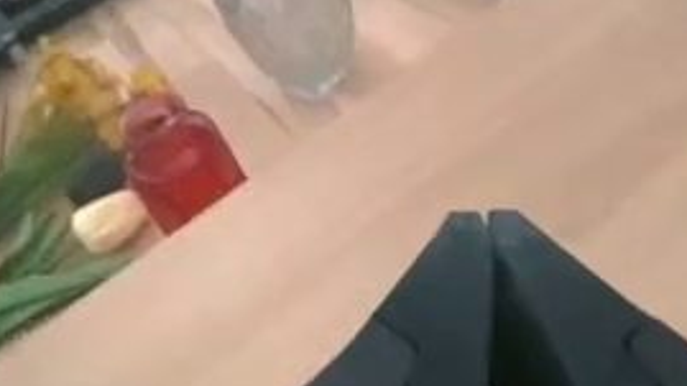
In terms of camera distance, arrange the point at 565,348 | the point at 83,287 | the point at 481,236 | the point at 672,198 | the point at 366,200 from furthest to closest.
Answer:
1. the point at 83,287
2. the point at 366,200
3. the point at 672,198
4. the point at 481,236
5. the point at 565,348

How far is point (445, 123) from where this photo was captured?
0.324 metres

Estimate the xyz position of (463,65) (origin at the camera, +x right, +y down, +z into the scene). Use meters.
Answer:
(0.051, -0.054, 0.343)

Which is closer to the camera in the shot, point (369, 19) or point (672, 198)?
point (672, 198)

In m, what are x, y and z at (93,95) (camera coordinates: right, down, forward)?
(-0.180, -0.071, 0.607)

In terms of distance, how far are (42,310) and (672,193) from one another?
1.278 feet

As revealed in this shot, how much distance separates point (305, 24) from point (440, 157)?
24.8 cm

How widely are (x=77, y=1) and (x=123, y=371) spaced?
0.534 metres

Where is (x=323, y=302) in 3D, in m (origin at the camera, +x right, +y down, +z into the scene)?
(-0.006, 0.036, 0.284)

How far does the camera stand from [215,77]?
632mm

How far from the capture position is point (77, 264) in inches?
21.04

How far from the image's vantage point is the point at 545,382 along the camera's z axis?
74 millimetres

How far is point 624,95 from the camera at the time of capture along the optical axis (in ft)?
0.997

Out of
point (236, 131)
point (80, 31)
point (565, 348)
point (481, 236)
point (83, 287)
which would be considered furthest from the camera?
point (80, 31)

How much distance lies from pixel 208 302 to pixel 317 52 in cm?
28.8

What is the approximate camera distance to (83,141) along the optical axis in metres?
0.602

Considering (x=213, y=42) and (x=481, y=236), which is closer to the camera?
(x=481, y=236)

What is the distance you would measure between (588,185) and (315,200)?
10.1cm

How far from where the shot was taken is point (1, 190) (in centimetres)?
59.2

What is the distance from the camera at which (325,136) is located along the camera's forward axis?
1.118 ft

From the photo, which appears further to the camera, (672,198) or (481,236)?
(672,198)

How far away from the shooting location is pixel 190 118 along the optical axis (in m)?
0.420
